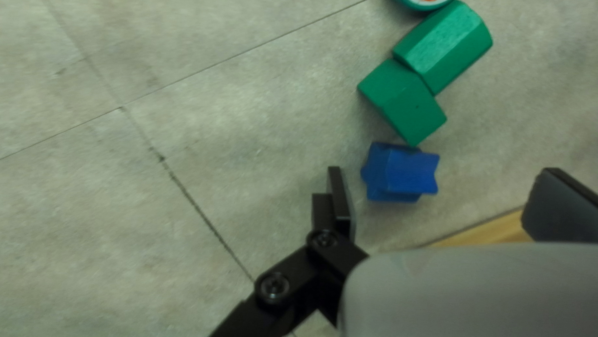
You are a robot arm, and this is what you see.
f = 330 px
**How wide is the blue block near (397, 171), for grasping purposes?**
5.0 cm

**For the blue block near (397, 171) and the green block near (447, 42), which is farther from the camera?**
The blue block

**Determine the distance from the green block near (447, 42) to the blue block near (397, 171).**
8.3 cm

